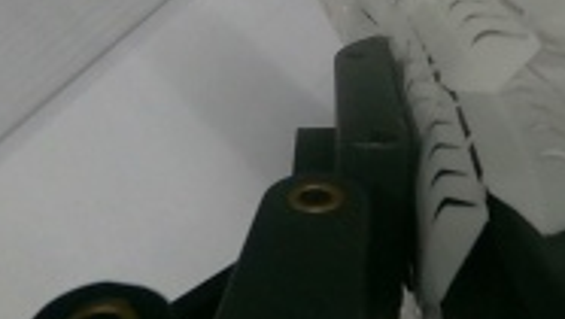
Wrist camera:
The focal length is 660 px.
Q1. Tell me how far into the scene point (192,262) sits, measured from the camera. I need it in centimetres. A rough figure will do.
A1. roughly 19 centimetres

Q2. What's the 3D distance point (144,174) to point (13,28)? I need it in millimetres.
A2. roughly 79 millimetres

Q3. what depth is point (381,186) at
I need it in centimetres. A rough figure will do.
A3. roughly 8 centimetres

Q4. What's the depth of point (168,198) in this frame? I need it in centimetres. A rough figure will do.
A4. roughly 20 centimetres

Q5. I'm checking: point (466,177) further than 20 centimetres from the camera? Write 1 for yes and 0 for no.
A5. 0

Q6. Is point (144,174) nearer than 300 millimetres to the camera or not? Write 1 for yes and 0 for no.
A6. 1

